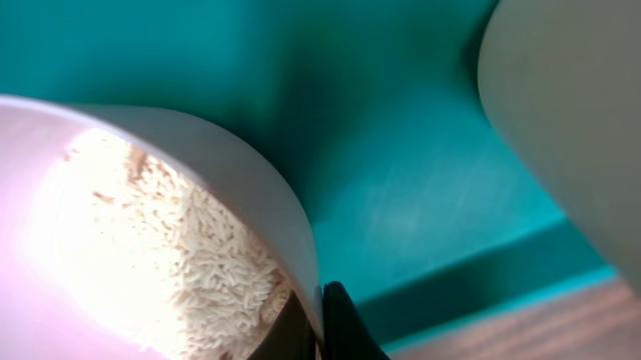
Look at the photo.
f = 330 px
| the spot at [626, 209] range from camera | 3.7 centimetres |
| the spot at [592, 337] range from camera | 13.3 centimetres |
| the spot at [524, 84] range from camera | 6.0 centimetres |
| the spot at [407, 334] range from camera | 11.8 centimetres |
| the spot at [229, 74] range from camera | 9.7 centimetres |
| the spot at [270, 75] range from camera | 9.6 centimetres |
